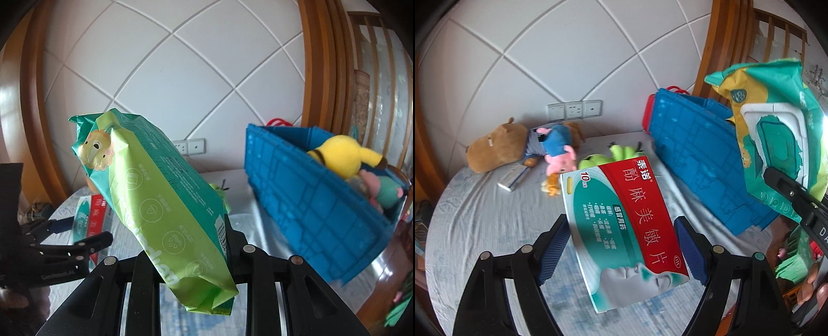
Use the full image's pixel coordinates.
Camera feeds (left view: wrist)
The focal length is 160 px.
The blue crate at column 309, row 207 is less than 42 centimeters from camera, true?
yes

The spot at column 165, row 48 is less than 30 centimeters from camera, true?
no

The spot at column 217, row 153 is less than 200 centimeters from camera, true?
yes

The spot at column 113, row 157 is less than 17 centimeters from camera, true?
yes

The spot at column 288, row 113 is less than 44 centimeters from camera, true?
no

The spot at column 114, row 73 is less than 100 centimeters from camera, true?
yes

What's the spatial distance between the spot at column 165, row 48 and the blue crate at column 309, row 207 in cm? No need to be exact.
82 centimeters

